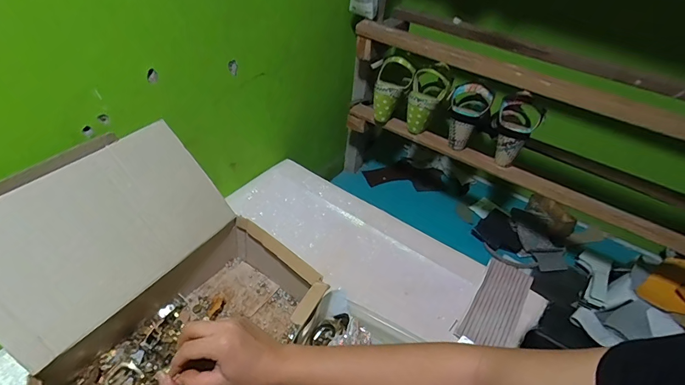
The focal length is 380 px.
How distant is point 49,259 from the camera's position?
1.544ft

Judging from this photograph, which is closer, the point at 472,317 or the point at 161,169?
the point at 161,169

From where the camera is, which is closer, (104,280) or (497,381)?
(497,381)

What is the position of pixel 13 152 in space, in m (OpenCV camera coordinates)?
(-0.386, -0.047, 0.452)

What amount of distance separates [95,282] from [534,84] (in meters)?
0.752

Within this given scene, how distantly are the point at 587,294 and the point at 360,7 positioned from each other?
2.601 feet

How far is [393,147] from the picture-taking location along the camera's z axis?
48.41 inches

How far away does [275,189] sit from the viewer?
85.0cm

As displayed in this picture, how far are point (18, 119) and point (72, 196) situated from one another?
0.105m

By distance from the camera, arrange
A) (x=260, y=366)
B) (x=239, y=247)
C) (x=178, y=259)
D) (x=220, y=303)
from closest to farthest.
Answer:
1. (x=260, y=366)
2. (x=178, y=259)
3. (x=220, y=303)
4. (x=239, y=247)

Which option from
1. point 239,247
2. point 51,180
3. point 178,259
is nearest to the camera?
point 51,180

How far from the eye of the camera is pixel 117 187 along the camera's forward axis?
1.751ft

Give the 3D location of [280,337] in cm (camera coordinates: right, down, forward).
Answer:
(-9.6, 22.3, 59.2)

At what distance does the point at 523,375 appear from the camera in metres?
0.308

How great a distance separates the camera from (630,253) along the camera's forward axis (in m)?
1.000

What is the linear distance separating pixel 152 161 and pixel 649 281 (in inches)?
38.98

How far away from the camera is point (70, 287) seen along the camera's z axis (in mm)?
475

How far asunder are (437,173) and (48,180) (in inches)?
38.26

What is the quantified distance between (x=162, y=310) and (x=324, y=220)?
334 millimetres

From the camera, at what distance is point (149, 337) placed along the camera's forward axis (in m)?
0.550

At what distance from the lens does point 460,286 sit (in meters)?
0.696

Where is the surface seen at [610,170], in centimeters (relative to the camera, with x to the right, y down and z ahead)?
(61.1, -4.9, 87.7)

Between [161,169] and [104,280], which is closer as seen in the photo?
[104,280]
